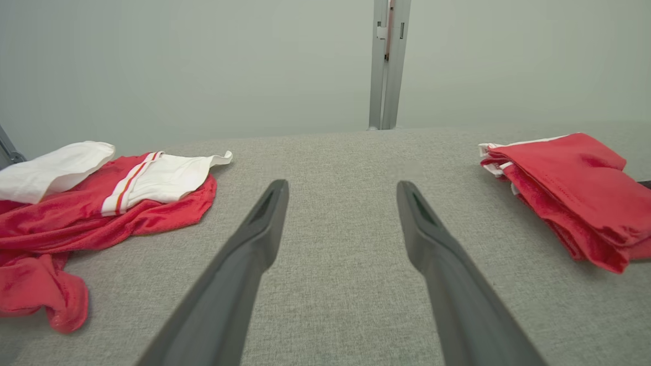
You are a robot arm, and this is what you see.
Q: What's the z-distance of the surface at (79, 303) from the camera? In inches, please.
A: 7.5
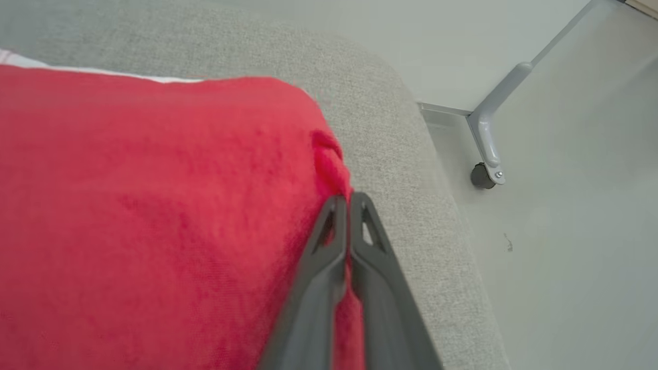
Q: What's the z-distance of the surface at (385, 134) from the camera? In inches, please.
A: 10.3
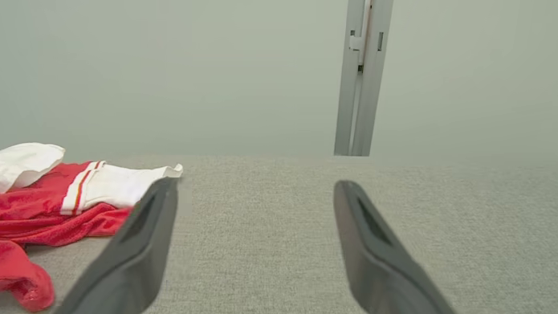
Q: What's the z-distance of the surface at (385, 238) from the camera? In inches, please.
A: 3.4
